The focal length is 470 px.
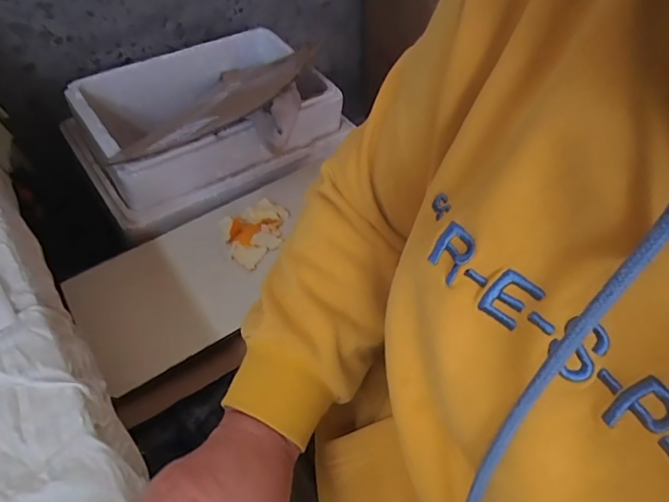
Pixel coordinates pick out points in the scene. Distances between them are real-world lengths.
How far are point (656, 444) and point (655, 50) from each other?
0.424 feet

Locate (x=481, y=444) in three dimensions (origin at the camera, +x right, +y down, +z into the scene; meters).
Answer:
(0.063, 0.083, 0.202)

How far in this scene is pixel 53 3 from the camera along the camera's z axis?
2.545 feet

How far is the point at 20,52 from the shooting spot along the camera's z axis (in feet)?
2.597

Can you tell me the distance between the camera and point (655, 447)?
0.154 meters

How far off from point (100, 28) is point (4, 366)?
0.684 meters

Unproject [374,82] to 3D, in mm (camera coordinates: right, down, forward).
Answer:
(104, -431, 1211)

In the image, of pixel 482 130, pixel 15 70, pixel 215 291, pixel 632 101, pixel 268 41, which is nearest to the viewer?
pixel 632 101

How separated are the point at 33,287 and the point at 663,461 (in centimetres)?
48.1

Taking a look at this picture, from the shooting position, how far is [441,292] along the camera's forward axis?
210mm

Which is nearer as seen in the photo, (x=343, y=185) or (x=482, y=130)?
(x=482, y=130)

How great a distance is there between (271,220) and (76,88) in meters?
0.411

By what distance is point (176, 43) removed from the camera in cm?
96.3

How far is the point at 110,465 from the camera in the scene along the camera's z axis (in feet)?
1.148

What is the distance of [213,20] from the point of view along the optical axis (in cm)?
96.4

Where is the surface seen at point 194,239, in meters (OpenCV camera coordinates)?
(-0.224, -0.018, 0.759)

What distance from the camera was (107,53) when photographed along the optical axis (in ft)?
2.869

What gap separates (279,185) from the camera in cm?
80.3

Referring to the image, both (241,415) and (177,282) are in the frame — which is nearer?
(241,415)

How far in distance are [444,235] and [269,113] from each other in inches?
23.74

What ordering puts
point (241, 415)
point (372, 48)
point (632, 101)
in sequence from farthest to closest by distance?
point (372, 48), point (241, 415), point (632, 101)

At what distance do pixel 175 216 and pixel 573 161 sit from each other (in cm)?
71.7

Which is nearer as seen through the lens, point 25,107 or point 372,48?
point 25,107
